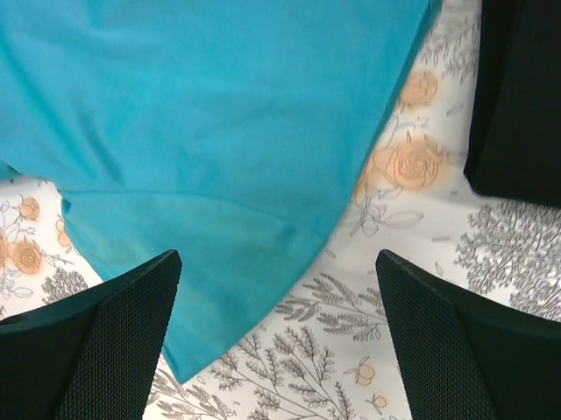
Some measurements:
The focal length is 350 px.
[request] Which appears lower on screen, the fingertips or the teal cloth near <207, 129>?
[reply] The fingertips.
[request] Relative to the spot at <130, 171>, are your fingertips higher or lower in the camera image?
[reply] Lower.
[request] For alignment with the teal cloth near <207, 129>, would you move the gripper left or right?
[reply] Left.
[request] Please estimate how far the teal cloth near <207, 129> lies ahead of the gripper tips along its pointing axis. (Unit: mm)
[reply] 91 mm.
